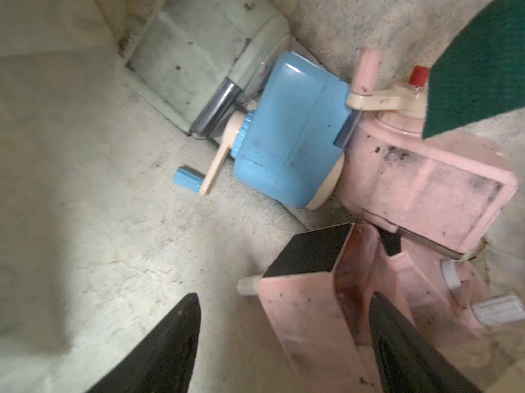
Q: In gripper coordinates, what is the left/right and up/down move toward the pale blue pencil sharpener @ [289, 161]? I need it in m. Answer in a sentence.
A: The alignment correction needed for the pale blue pencil sharpener @ [289, 161] in the gripper frame is 0.001 m to the right and 0.034 m up.
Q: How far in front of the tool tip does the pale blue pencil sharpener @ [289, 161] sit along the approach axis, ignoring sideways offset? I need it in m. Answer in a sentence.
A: Along the gripper's pointing direction, the pale blue pencil sharpener @ [289, 161] lies ahead of the fingertips by 0.069 m.
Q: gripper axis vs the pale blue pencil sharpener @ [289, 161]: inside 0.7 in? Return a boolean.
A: False
